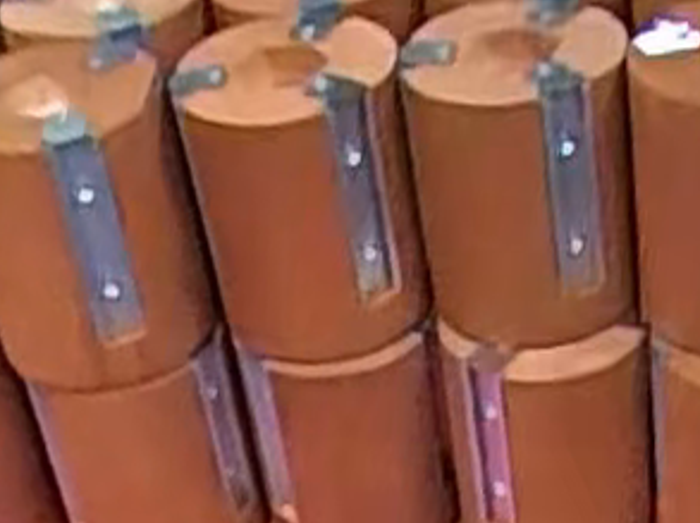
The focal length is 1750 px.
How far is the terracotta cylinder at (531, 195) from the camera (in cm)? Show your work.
Edges: (512, 0), (521, 347)
Real size ≈ 12.6 cm
Size in the image = √((521 - 512)² + (347 - 0)²) = 347 px
Depth = focal length × real size / size in the image = 1750 × 12.6 / 347 = 63.5 cm
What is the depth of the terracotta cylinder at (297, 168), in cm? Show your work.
Edges: (276, 18), (318, 363)
Real size ≈ 12.7 cm
Size in the image = √((318 - 276)² + (363 - 18)²) = 348 px
Depth = focal length × real size / size in the image = 1750 × 12.7 / 348 = 63.9 cm
